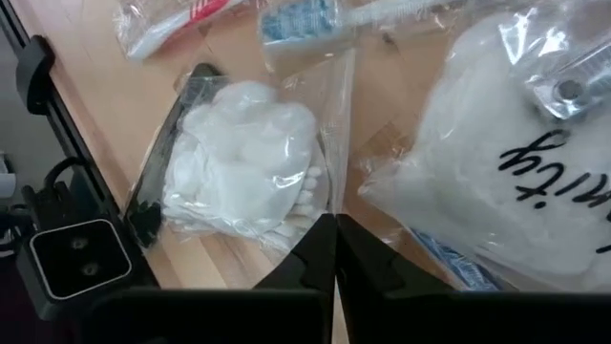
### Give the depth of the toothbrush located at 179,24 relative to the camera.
165 mm

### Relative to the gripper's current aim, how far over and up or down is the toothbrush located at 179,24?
Left: 78 mm, then up: 72 mm

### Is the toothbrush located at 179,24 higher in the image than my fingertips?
Yes

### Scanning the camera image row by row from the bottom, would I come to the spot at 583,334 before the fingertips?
Yes

